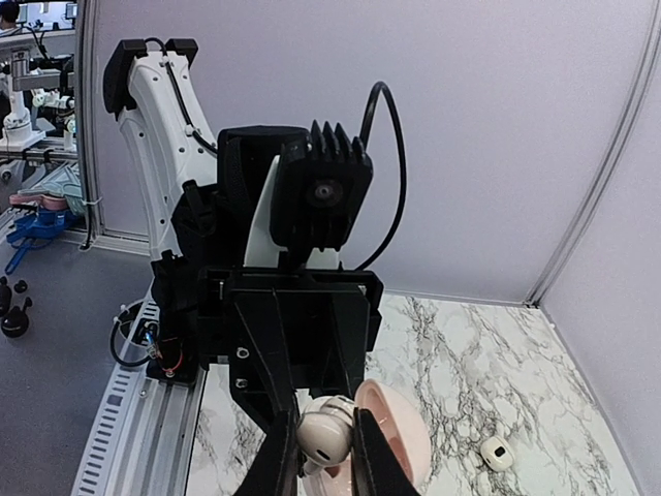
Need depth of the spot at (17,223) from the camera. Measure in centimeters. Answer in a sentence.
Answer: The spot at (17,223) sits 53.3 centimeters from the camera.
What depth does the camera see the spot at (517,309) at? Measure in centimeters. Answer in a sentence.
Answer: The spot at (517,309) sits 71.2 centimeters from the camera.
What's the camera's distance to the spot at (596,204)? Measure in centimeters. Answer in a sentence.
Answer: Measured from the camera, the spot at (596,204) is 63.3 centimeters away.
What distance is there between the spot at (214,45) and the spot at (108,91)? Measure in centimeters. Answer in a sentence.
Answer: The direct distance between the spot at (214,45) and the spot at (108,91) works out to 19.1 centimeters.
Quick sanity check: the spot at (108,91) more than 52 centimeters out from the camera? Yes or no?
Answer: No
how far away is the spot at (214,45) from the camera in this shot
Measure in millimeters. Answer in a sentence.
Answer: The camera sees the spot at (214,45) at a depth of 472 millimeters.
